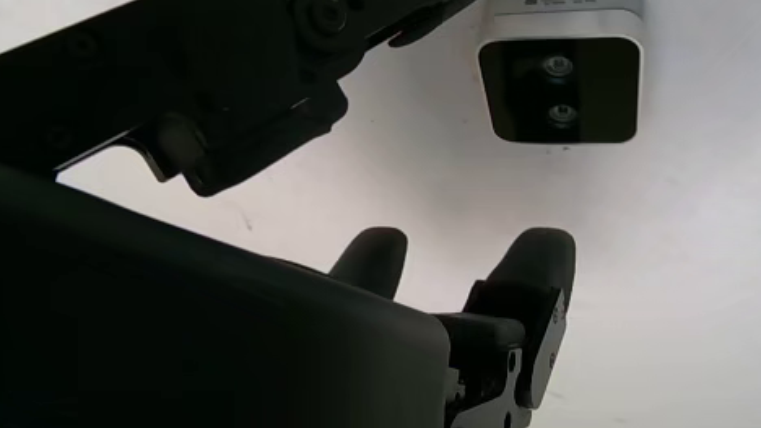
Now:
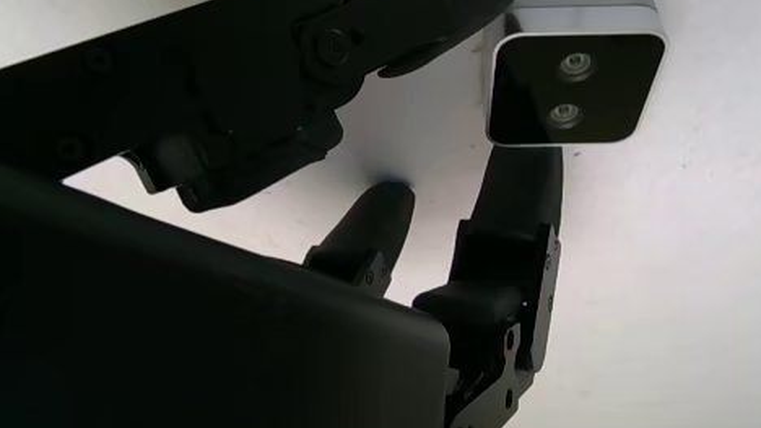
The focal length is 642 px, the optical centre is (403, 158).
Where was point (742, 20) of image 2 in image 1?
[738, 42]
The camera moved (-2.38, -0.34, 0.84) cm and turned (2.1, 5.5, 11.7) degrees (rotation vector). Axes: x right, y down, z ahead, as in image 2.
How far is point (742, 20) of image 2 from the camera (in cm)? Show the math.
Match in image 1: (738, 42)
Lens distortion: small
Without the rotation = (738, 42) rotated by (-2.1, -5.5, -11.7) degrees = (635, 14)
Disparity in x = 635 - 742 = -107 px
Pixels from centre = 635 - 403 = 232 px
Depth = (focal length * move right - pixels from centre * move ahead) / disparity = (642 * (-2.38) - 232 * 0.84) / (-107) = (-1527.96 - 194.88) / (-107) = -1722.84 / (-107) = 16.1 cm
